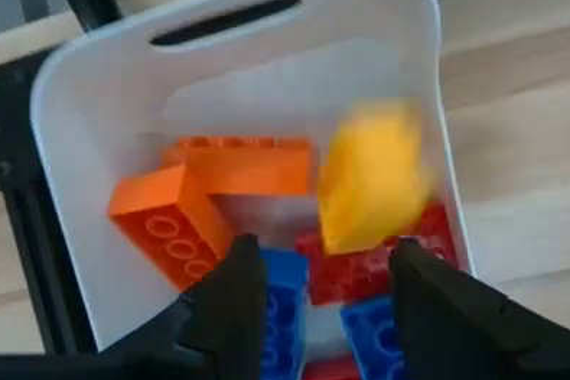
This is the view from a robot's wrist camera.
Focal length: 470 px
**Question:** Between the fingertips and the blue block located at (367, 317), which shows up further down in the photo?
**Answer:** the blue block located at (367, 317)

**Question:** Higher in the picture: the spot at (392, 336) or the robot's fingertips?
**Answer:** the robot's fingertips

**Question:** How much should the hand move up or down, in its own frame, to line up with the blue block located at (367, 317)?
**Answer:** down 5.8 cm

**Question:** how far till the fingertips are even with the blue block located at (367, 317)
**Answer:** 5.6 cm

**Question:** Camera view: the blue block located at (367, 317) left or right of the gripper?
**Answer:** right

